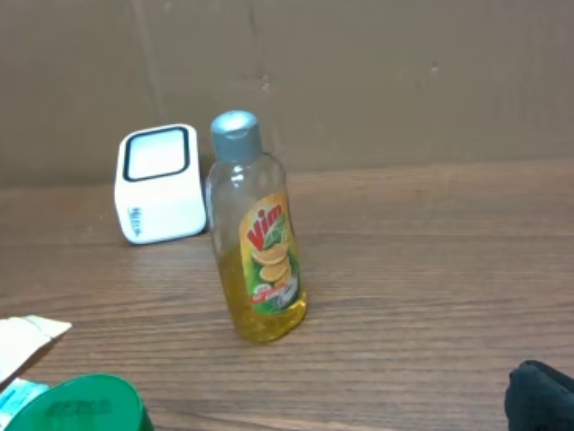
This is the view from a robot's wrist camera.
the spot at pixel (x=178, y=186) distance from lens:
514 millimeters
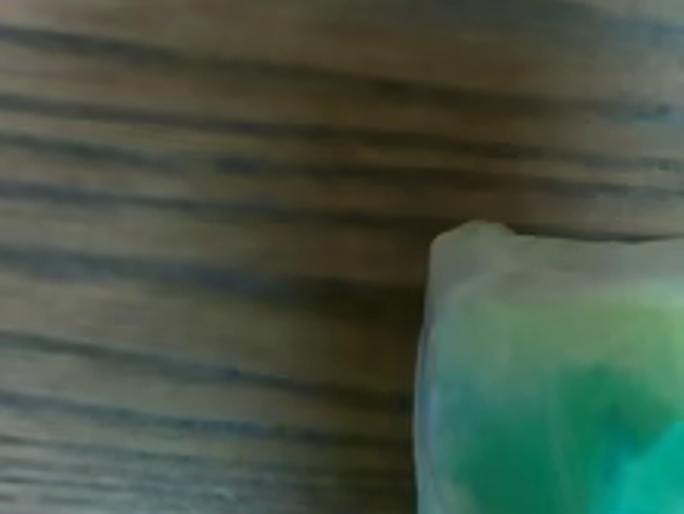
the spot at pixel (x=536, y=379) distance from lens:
88 millimeters
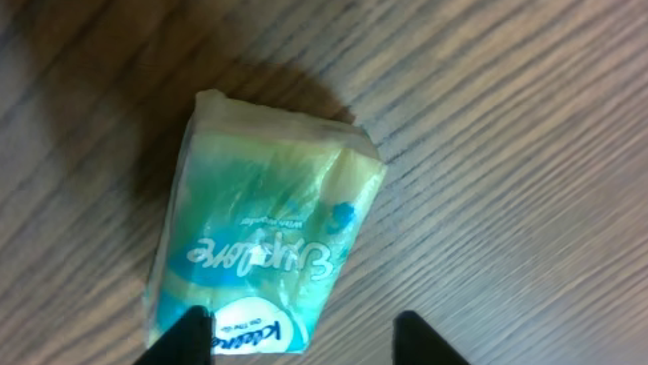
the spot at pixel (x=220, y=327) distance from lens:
121 millimeters
